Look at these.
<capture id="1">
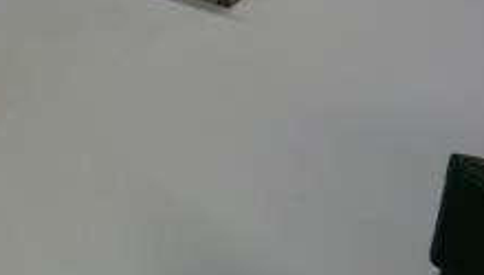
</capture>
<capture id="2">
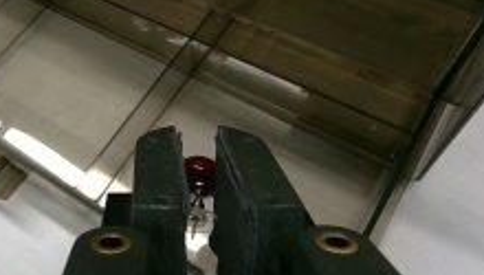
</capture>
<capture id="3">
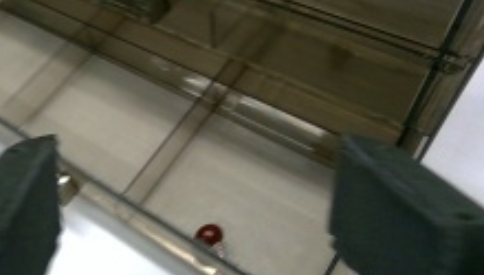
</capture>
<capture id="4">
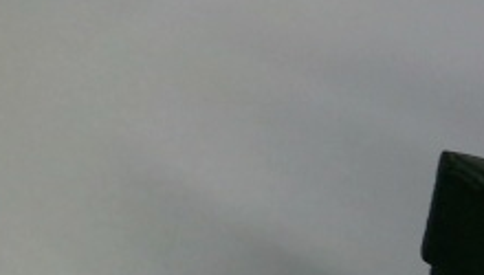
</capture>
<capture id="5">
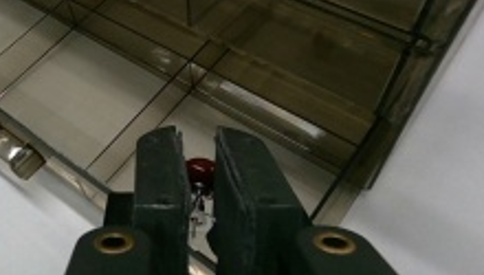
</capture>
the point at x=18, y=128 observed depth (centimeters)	16.0
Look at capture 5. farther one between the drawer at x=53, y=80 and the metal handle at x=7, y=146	drawer
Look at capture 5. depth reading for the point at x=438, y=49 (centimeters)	12.7
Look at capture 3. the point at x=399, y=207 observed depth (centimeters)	8.0
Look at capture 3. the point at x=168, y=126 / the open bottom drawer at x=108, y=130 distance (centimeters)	2.7
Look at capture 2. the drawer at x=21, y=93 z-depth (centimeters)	17.0
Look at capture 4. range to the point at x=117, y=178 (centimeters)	16.3
